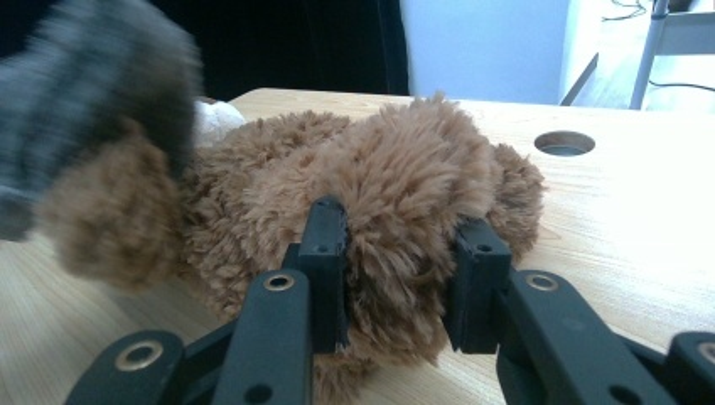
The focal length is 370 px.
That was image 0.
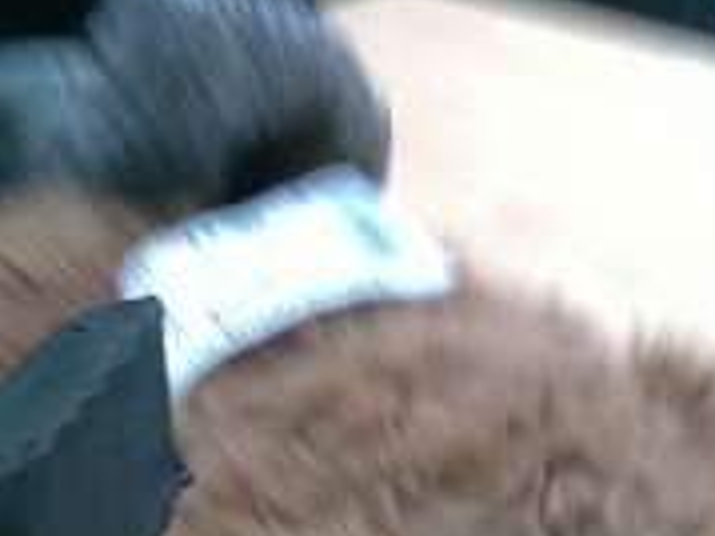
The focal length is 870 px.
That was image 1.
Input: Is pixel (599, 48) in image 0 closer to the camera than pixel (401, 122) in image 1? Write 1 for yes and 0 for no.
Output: 0
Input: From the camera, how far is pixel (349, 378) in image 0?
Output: about 17.9 cm
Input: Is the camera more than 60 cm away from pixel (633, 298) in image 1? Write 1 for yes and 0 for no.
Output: 0
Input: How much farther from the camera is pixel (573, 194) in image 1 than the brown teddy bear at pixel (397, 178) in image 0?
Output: 32.8 cm
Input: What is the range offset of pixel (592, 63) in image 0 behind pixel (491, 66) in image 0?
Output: about 26.5 cm
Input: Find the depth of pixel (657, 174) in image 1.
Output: about 42.8 cm
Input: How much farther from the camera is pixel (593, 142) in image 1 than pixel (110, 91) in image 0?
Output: 29.6 cm
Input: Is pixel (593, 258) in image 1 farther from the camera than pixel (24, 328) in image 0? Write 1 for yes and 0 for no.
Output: 1
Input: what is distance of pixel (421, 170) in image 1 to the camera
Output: about 46.0 cm
